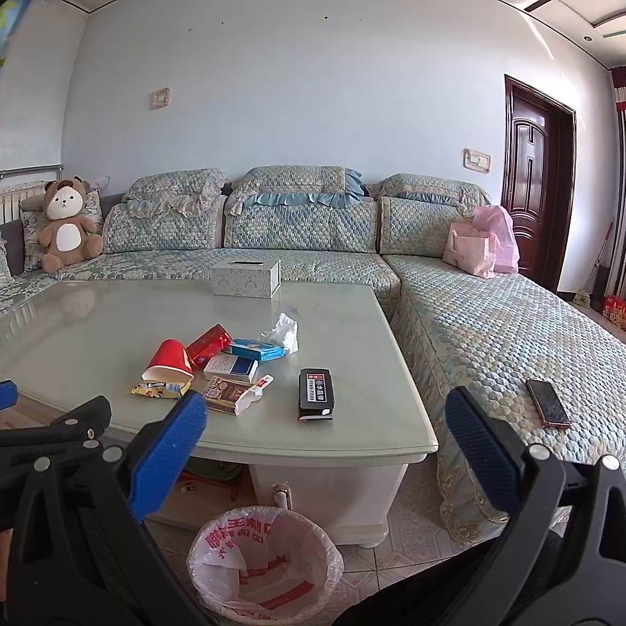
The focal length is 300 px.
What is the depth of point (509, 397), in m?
0.515
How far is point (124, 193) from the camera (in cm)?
178.0
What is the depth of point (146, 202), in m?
1.591
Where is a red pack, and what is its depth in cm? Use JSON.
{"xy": [216, 337], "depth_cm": 50.1}
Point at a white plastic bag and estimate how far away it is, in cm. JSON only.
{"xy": [270, 555], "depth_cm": 45.9}
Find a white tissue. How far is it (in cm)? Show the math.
Position in the image: (283, 333)
Edges: (277, 345), (294, 320)
Span in pixels = sqrt((294 - 277)^2 + (345 - 320)^2) = 30 px
True span ≈ 5.4 cm
Distance from the camera = focal length * true span / span in pixels = 300 * 5.4 / 30 = 54.0 cm
